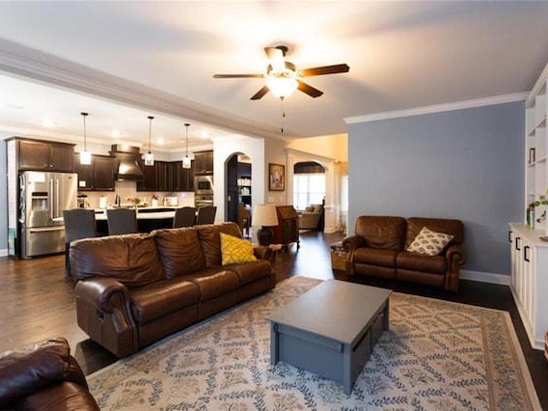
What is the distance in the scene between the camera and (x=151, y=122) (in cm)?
601

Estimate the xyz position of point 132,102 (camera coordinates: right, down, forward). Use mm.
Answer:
(-1923, -1401, 4129)

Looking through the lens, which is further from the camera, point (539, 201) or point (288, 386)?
point (539, 201)

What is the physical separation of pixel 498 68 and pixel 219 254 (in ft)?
12.7

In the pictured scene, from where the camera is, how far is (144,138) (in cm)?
777

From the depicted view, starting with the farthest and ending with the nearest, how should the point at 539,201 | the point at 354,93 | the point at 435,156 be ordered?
the point at 435,156, the point at 354,93, the point at 539,201

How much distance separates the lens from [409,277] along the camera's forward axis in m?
4.19

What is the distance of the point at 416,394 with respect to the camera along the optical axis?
2.01 meters

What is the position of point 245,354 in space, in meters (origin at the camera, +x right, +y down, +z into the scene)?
(-0.24, 1.24, 2.51)

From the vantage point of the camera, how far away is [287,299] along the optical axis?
3757 millimetres

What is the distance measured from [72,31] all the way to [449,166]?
5.10 m

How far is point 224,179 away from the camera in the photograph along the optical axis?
7475 mm

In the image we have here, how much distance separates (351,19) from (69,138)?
7.56 metres

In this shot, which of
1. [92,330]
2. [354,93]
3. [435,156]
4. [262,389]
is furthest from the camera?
[435,156]

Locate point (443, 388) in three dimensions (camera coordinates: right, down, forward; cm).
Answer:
(118, 127, 206)

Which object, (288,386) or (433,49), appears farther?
(433,49)

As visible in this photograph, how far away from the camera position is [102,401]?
6.45 feet

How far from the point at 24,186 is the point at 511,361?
26.8ft

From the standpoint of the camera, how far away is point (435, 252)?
4213mm

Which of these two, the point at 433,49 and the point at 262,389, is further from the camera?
the point at 433,49

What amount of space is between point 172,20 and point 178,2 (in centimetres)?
26

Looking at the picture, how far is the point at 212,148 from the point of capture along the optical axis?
28.3 feet

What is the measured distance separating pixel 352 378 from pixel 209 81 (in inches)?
136
